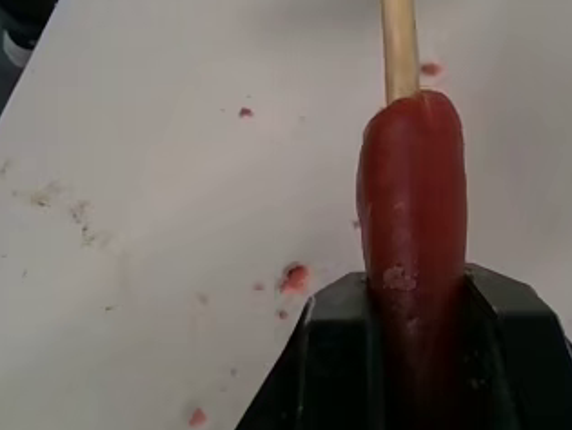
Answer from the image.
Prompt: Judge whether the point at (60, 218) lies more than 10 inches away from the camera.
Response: nope

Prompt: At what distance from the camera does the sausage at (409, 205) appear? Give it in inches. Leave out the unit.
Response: 3.4

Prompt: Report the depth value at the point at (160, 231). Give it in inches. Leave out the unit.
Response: 7.2

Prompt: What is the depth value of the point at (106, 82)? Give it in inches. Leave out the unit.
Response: 8.0

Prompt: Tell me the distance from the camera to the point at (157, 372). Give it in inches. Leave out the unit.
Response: 6.6

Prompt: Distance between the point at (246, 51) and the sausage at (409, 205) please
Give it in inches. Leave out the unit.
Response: 5.0

